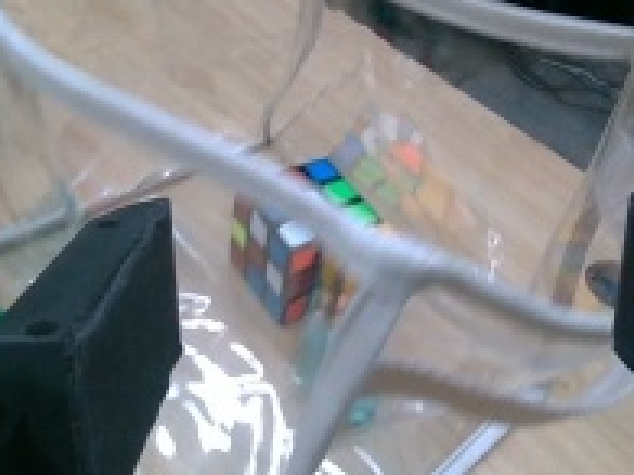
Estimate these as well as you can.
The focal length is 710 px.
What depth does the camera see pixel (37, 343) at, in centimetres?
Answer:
About 6.6 centimetres from the camera.
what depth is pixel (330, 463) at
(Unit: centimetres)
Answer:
Its depth is about 32.6 centimetres.
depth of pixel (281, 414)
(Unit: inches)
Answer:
13.4 inches, roughly.
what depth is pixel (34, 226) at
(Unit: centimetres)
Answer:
39.0 centimetres from the camera.
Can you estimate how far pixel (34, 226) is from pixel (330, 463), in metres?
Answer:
Approximately 0.203 metres.
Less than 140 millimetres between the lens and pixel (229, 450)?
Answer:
no
